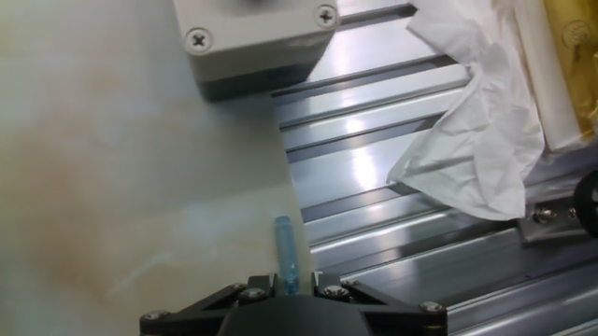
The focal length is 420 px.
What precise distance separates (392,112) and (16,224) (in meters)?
0.242

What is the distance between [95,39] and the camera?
0.862 feet

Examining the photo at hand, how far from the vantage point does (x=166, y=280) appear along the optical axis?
0.255m

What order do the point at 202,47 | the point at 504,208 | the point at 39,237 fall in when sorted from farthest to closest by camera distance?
the point at 504,208 > the point at 39,237 > the point at 202,47

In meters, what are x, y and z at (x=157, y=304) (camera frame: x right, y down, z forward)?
(-0.086, 0.084, 0.253)

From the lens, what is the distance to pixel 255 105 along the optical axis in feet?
0.894

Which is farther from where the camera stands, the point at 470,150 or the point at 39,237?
the point at 470,150

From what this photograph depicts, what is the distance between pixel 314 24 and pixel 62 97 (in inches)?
6.48

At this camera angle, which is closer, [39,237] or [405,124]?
[39,237]

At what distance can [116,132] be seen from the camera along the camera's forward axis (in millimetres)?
259

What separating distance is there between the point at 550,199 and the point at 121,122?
0.913 feet

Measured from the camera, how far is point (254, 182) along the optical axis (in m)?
0.268

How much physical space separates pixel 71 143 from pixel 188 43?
0.118 m

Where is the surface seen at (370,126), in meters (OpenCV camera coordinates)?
(0.046, -0.025, 0.284)

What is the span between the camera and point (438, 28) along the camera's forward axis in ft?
0.958

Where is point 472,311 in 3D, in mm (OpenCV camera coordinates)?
(112, 97, 279)

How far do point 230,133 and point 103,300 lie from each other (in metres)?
0.123

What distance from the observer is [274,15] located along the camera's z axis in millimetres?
194

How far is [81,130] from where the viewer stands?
0.257m

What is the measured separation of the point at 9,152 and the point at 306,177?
0.177 m

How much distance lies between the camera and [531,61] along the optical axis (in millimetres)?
279

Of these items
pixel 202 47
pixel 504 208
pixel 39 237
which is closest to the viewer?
pixel 202 47
